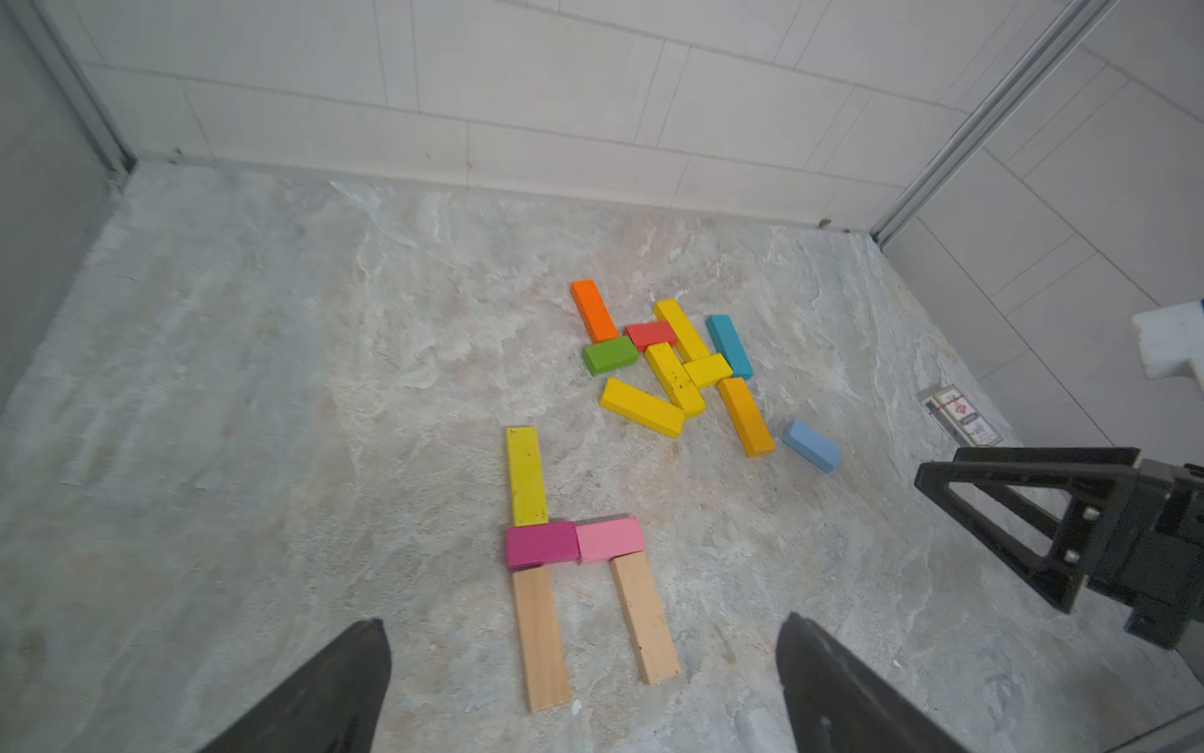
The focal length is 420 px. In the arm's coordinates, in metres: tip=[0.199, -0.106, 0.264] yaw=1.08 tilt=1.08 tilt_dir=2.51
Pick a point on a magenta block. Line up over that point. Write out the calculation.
Magenta block: at (537, 544)
Where the gripper would land: (498, 678)
Gap right in the image ≈ 0.020 m
Gap up in the image ≈ 0.086 m
Image right, in the arm's axes = (cos(yaw), sin(yaw)) = (cos(1.08), sin(1.08)) = (0.471, 0.882)
Image up, in the arm's axes = (-sin(yaw), cos(yaw)) = (-0.882, 0.471)
Move = gap right * image right + gap up * image up = 0.020 * (0.471, 0.882) + 0.086 * (-0.882, 0.471) = (-0.066, 0.058) m
Target = tip + move = (0.199, -0.106) + (-0.066, 0.058) = (0.133, -0.048) m
Length of the move = sqrt((-0.066)^2 + 0.058^2) = 0.088 m
Lined up to begin with (within 0.02 m)? 0.088 >= 0.02, so no
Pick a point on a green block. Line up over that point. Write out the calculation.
Green block: at (612, 354)
Where the gripper would land: (498, 678)
Gap right in the image ≈ 0.089 m
Gap up in the image ≈ 0.279 m
Image right, in the arm's axes = (cos(yaw), sin(yaw)) = (cos(1.08), sin(1.08)) = (0.471, 0.882)
Image up, in the arm's axes = (-sin(yaw), cos(yaw)) = (-0.882, 0.471)
Move = gap right * image right + gap up * image up = 0.089 * (0.471, 0.882) + 0.279 * (-0.882, 0.471) = (-0.204, 0.210) m
Target = tip + move = (0.199, -0.106) + (-0.204, 0.210) = (-0.005, 0.104) m
Length of the move = sqrt((-0.204)^2 + 0.210^2) = 0.293 m
Lined up to begin with (within 0.02 m)? 0.293 >= 0.02, so no
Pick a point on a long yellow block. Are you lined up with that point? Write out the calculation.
Long yellow block: at (633, 403)
Where the gripper would land: (498, 678)
Gap right in the image ≈ 0.110 m
Gap up in the image ≈ 0.222 m
Image right, in the arm's axes = (cos(yaw), sin(yaw)) = (cos(1.08), sin(1.08)) = (0.471, 0.882)
Image up, in the arm's axes = (-sin(yaw), cos(yaw)) = (-0.882, 0.471)
Move = gap right * image right + gap up * image up = 0.110 * (0.471, 0.882) + 0.222 * (-0.882, 0.471) = (-0.144, 0.202) m
Target = tip + move = (0.199, -0.106) + (-0.144, 0.202) = (0.055, 0.096) m
Length of the move = sqrt((-0.144)^2 + 0.202^2) = 0.248 m
Lined up (within 0.02 m)? 0.248 >= 0.02, so no
